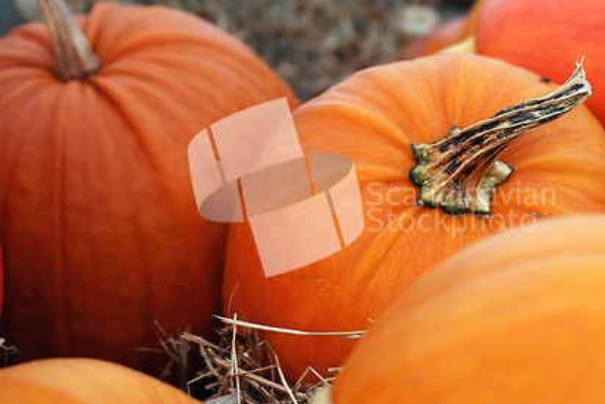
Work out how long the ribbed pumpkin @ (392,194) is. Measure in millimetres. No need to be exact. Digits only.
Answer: 251
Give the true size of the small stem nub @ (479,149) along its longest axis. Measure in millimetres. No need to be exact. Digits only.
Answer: 120
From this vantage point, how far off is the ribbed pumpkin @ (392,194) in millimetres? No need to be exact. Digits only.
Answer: 788
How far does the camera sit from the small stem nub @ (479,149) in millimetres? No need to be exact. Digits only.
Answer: 760
